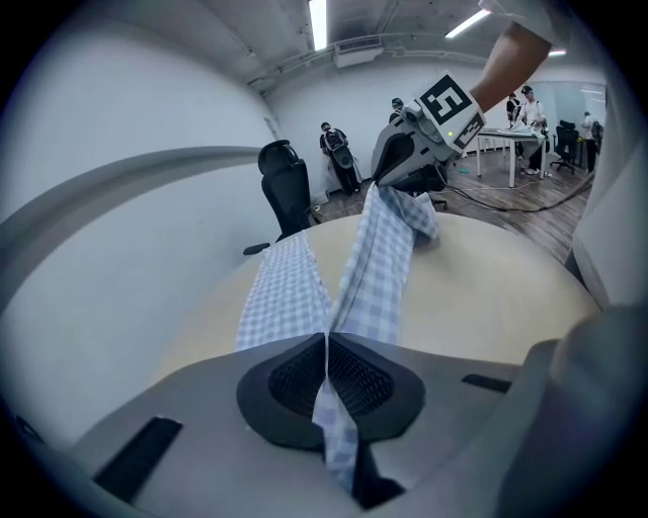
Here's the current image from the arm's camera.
The picture puts the fabric seen at (375, 273) at a depth of 19.2 cm.
Depth-wise, of the point at (430, 285) and the point at (410, 223), the nearer is the point at (430, 285).
Looking at the point at (448, 164) and the point at (320, 141), the one further back is the point at (320, 141).
